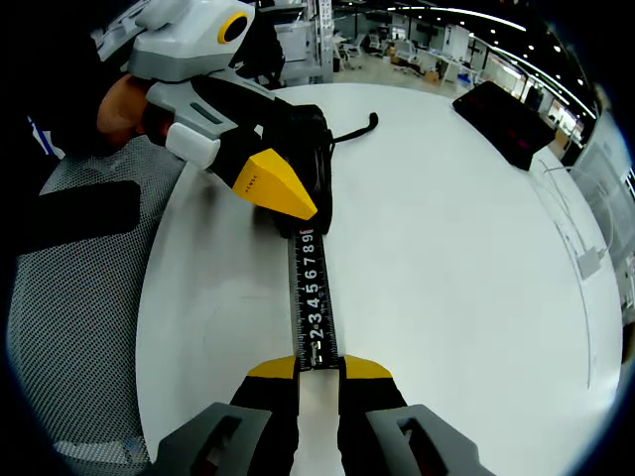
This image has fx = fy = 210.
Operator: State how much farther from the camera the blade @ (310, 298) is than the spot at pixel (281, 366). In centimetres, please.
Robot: roughly 3.6 cm
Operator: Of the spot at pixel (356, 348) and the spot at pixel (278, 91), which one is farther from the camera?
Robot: the spot at pixel (278, 91)
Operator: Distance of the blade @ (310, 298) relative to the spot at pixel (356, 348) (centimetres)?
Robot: roughly 5.0 cm
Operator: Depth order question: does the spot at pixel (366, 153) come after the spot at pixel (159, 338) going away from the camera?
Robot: yes
